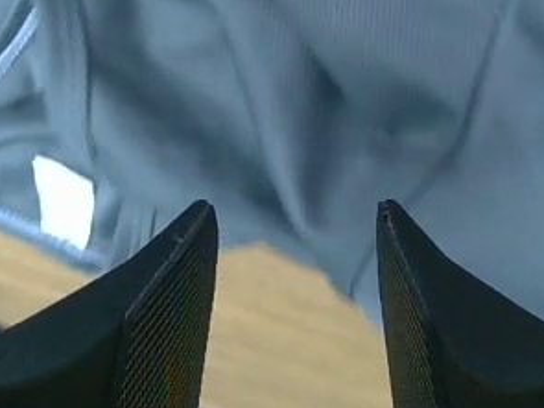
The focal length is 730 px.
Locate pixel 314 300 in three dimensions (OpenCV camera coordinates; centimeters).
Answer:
(1.5, 3.2, 24.8)

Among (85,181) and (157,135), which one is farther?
(85,181)

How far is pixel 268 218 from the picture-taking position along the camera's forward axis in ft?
0.723

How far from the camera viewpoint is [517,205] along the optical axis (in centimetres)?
19.3

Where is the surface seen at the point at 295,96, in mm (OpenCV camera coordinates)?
(6, -27, 182)

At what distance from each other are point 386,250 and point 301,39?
0.078 m

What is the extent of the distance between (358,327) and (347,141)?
3.33 inches

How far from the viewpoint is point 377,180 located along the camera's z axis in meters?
0.186

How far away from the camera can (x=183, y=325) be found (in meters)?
0.116

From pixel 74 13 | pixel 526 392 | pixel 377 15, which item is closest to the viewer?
pixel 526 392

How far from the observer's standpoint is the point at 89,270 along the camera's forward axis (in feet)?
0.950

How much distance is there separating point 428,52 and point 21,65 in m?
0.143

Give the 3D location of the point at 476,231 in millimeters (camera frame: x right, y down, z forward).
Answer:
(56, 7, 196)

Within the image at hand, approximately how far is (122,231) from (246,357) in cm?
6.5

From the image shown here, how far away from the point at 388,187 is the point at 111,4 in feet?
0.320

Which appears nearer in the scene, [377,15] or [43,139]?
[377,15]

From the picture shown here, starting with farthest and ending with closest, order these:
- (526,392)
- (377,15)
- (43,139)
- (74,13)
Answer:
(43,139) > (74,13) > (377,15) > (526,392)

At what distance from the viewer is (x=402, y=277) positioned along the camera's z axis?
0.335ft

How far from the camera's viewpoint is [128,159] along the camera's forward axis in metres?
0.212

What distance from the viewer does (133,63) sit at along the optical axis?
213mm

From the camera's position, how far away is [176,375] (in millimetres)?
111

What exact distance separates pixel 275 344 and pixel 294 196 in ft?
0.335

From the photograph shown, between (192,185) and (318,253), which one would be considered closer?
(318,253)
